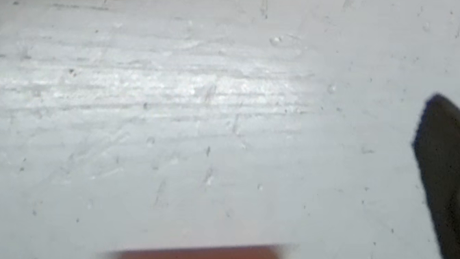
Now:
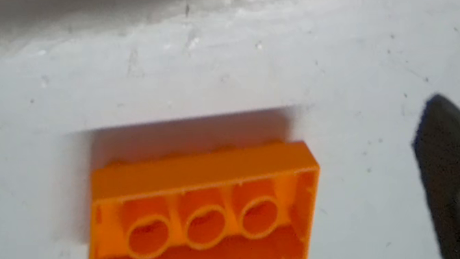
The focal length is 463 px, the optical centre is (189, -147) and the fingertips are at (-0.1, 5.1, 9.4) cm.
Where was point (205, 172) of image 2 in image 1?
out of view
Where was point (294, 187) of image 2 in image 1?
out of view
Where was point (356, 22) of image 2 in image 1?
[338, 173]
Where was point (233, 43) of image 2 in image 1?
[239, 183]
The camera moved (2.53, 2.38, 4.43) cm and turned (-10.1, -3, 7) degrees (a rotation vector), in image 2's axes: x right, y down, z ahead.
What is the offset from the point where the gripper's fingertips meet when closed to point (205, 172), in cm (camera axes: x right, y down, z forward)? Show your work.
Match in image 1: out of view, so can't triangulate
Depth ≈ 12.7 cm
Right of the camera ≈ 0.4 cm
Down from the camera ≈ 8.2 cm
From the fingertips = (right, down, depth) - fingertips = (0.4, 8.2, 12.7) - (-0.1, 5.1, 9.4) = (0.5, 3.1, 3.3) cm
Is that point where the fingertips would close? no
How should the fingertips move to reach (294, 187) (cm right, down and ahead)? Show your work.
Match in image 1: out of view, so can't triangulate
Depth ≈ 13.7 cm
Right of the camera ≈ 3.1 cm
Down from the camera ≈ 9.3 cm
From the fingertips = (right, down, depth) - fingertips = (3.1, 9.3, 13.7) - (-0.1, 5.1, 9.4) = (3.2, 4.2, 4.3) cm
Is that point where the fingertips would close? no
